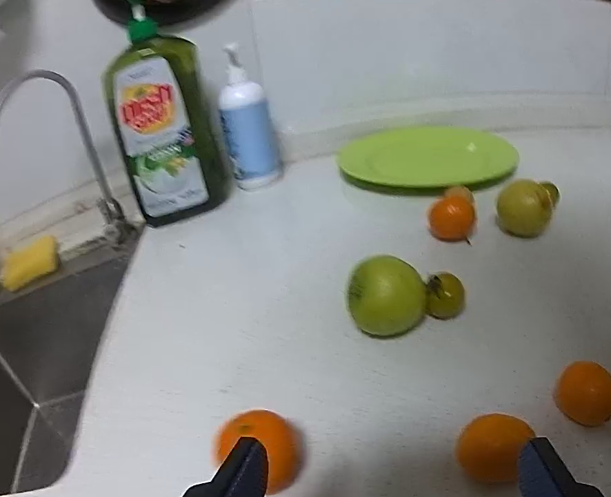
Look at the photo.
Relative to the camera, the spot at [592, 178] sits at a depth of 42.9 centimeters.
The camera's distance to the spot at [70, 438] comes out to 24.5 centimeters.
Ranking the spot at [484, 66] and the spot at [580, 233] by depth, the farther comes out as the spot at [484, 66].
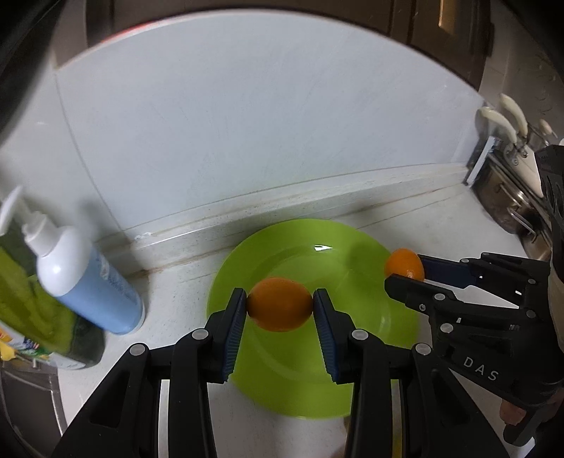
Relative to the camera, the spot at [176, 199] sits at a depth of 19.8 centimeters.
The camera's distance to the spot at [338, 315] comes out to 9.3 centimeters.
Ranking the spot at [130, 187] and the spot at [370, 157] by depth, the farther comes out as the spot at [370, 157].
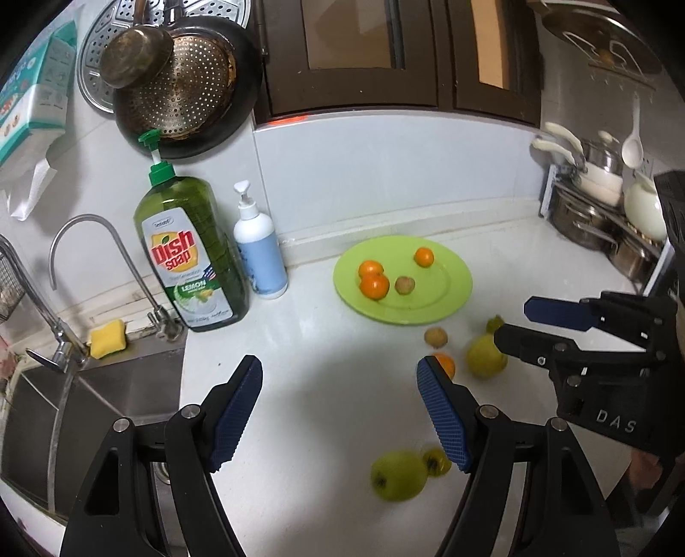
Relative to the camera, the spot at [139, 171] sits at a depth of 29.0 centimeters.
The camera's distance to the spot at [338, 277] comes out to 40.6 centimeters.
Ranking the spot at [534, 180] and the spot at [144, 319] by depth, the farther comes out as the spot at [534, 180].
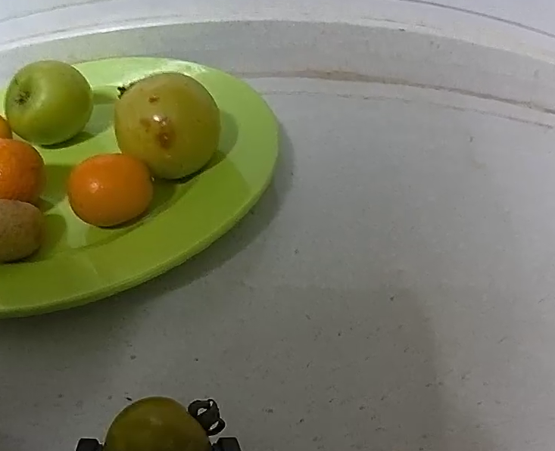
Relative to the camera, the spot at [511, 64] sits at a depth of 31.8 centimeters.
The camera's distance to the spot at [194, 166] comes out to 20.4 centimeters.
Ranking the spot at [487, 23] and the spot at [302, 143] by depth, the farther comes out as the spot at [487, 23].
